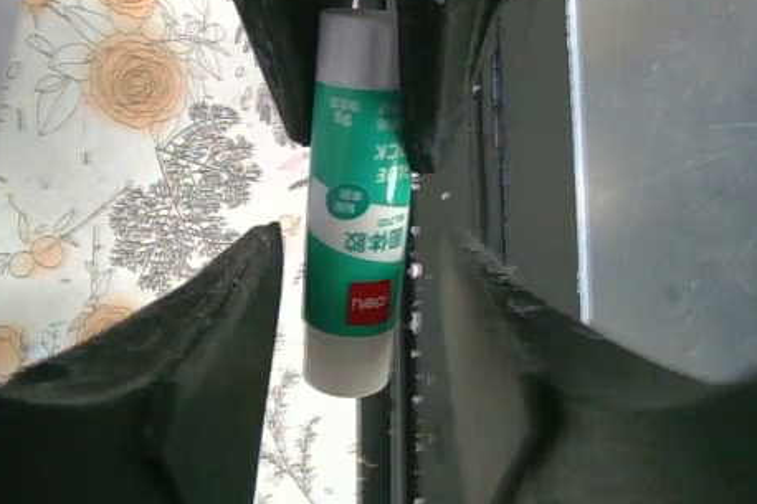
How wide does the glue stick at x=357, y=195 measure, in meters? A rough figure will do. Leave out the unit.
0.02
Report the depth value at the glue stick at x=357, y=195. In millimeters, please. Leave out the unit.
127
